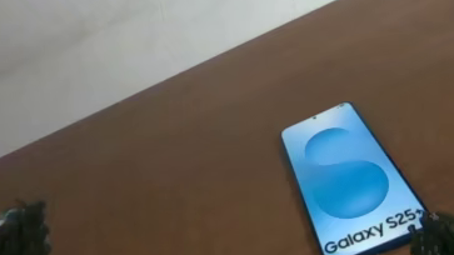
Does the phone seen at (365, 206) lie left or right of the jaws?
right

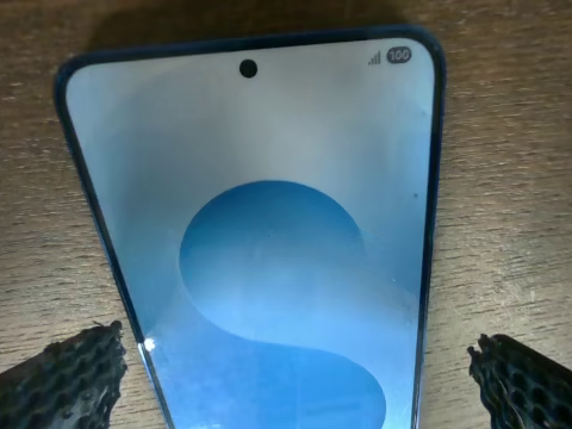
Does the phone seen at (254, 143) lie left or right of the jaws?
left

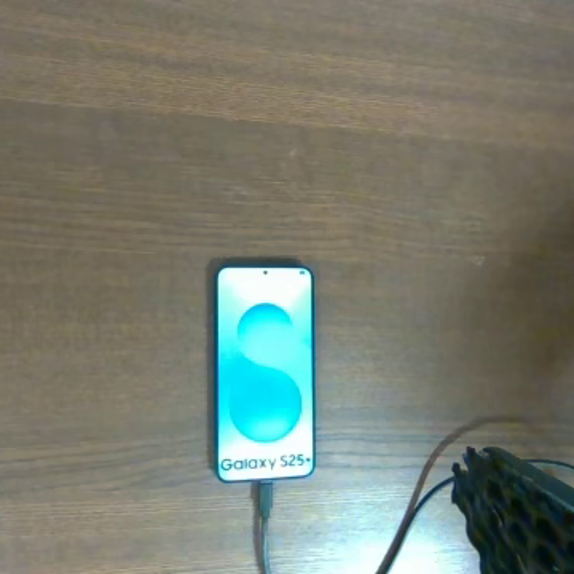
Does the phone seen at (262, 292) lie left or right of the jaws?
right

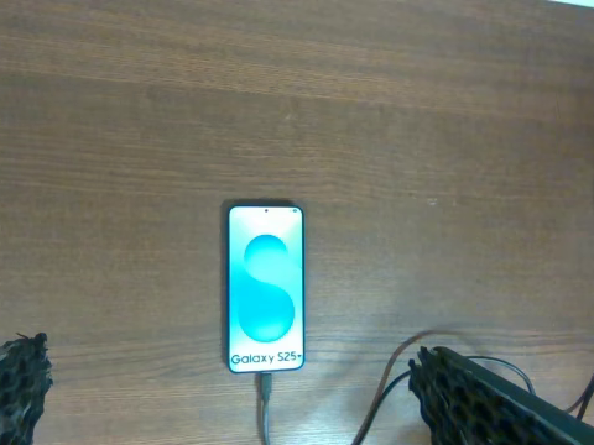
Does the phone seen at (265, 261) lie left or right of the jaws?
right

